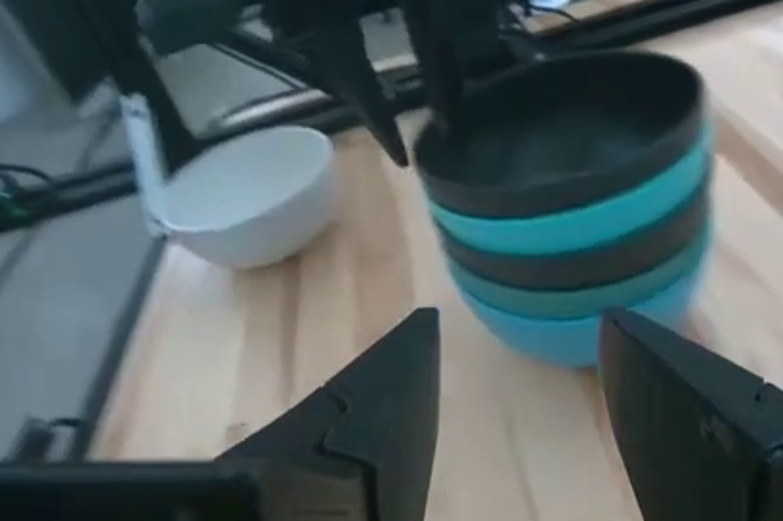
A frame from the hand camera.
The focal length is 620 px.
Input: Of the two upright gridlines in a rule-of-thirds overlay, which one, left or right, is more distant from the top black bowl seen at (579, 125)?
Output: left
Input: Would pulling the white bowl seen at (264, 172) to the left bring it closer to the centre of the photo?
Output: no
